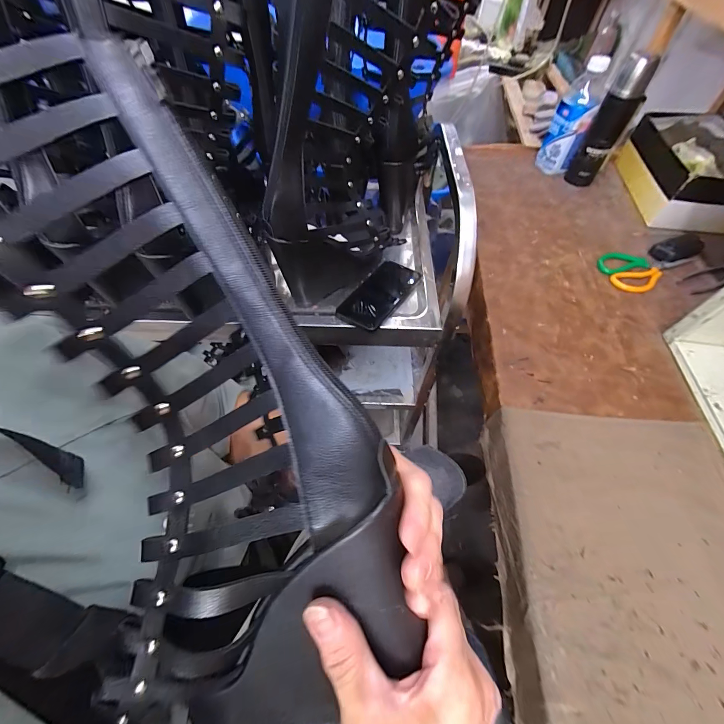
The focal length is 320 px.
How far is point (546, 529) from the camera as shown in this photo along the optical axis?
38.3cm

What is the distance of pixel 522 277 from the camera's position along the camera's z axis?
61.6cm

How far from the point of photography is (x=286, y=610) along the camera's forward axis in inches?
6.88

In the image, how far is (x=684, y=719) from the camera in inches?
11.67

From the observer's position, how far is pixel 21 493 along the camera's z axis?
163 mm

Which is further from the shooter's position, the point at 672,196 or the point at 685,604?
the point at 672,196

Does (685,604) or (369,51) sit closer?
(369,51)

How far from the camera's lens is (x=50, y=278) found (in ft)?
0.50

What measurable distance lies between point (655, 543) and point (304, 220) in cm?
57.3

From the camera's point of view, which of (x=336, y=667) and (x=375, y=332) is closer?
(x=336, y=667)

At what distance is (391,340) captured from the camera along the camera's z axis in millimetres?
527

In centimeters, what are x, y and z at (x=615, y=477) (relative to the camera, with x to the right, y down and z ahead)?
(33.1, 15.1, 41.3)

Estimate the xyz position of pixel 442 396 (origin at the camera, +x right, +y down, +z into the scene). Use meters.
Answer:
(0.319, 0.137, 1.256)

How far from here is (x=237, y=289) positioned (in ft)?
0.55

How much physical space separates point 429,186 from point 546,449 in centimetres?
60.9

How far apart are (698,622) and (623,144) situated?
3.327ft

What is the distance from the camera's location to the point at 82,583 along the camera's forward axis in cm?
17.6

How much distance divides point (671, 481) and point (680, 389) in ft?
0.51

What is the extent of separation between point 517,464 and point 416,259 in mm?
383

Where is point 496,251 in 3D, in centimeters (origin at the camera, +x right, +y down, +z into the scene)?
(27.6, -22.7, 64.9)

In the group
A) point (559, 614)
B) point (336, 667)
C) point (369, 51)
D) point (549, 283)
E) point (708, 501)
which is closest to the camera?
point (336, 667)

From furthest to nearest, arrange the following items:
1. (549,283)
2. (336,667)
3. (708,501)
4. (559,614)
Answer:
(549,283) → (708,501) → (559,614) → (336,667)

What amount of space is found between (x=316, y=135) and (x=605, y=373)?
0.53 m
